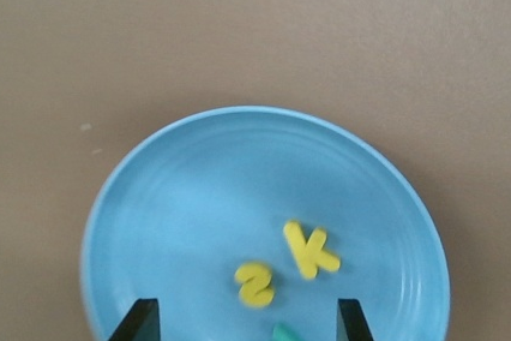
Is the blue plate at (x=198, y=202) within 5 cm of the gripper's line of approach? (yes/no)
Yes
Camera-to-blue plate range? Answer in centimeters.
~26.2 cm
